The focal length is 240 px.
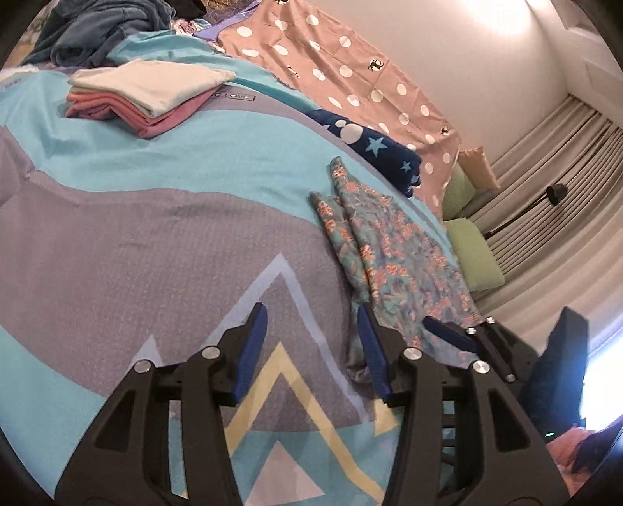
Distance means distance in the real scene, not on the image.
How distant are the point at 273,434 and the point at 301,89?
2.801ft

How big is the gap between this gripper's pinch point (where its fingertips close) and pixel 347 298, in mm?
64

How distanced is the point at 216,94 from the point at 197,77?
66mm

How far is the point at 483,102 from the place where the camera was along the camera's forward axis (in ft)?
3.619

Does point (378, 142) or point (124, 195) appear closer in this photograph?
point (124, 195)

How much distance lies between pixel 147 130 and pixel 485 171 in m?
1.796

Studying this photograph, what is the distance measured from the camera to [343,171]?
1.069 feet

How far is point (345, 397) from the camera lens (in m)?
0.131

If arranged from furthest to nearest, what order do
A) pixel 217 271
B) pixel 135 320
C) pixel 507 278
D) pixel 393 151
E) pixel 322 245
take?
pixel 507 278
pixel 393 151
pixel 322 245
pixel 217 271
pixel 135 320

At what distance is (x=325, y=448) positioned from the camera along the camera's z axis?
0.101 metres

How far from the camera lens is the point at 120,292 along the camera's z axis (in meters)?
0.106

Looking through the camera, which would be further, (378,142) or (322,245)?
(378,142)

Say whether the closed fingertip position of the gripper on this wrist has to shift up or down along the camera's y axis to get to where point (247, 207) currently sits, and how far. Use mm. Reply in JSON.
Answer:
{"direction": "up", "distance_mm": 67}

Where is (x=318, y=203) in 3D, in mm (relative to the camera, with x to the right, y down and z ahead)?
(7, -44, 237)

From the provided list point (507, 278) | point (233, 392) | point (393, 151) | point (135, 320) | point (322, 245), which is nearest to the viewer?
point (233, 392)

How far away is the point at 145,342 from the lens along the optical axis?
0.097 meters

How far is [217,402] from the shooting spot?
61mm

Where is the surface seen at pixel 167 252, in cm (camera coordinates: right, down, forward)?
(-9.4, 0.4, 13.6)

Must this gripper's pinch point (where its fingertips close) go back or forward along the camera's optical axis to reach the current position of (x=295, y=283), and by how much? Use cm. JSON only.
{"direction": "forward", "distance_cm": 3.6}

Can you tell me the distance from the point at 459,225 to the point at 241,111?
1500 millimetres

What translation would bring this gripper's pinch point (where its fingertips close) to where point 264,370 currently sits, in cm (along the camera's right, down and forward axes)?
(-2.6, 3.3, -1.3)

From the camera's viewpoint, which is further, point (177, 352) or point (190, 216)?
point (190, 216)

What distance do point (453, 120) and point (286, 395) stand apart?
172.8cm

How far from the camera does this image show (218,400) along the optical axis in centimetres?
6.2

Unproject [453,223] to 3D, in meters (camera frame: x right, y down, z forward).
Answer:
(0.952, -0.157, 1.398)

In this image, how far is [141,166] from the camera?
0.621 ft

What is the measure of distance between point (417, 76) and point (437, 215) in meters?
0.848
